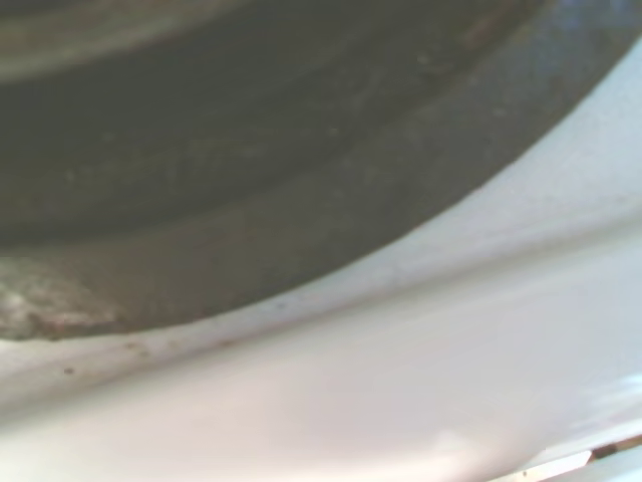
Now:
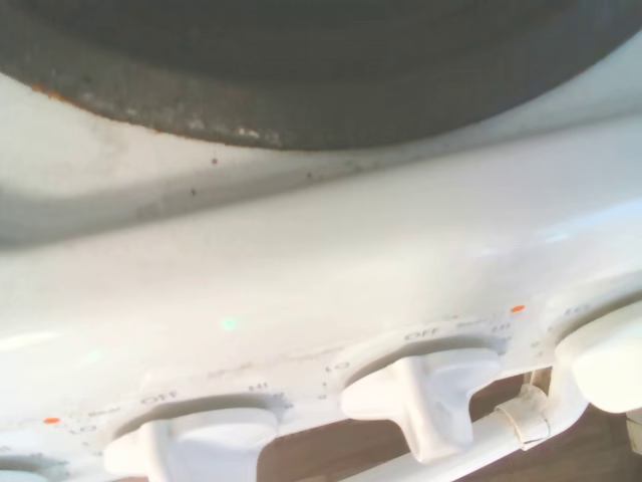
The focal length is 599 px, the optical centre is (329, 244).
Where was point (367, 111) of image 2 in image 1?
[133, 280]
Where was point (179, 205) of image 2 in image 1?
out of view
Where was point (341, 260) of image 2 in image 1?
out of view
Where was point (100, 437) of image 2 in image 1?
out of view
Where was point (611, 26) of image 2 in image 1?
[517, 111]
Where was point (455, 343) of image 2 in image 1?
out of view
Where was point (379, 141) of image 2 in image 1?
[159, 321]
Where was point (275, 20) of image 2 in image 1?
out of view
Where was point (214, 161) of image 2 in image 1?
out of view
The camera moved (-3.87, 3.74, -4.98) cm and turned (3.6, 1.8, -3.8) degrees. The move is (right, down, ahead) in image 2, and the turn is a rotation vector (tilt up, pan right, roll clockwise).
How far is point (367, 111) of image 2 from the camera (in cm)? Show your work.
Same point in image 1: (133, 280)
Lens distortion: small
Without the rotation = (133, 280) rotated by (-3.6, -1.8, 3.8) degrees = (108, 305)
Disparity in x = 108 − 367 = -259 px
Pixels from centre = 108 − 329 = -221 px
Depth = (focal length × move right − pixels from centre × move ahead) ÷ disparity = (599 × (-3.87) − (-221) × (-4.98)) ÷ (-259) = (-2318.13 − 1100.58) ÷ (-259) = -3418.71 ÷ (-259) = 13.2 cm
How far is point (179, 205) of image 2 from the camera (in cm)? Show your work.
Same point in image 1: out of view, so can't triangulate
Depth by eye ≈ 13.4 cm
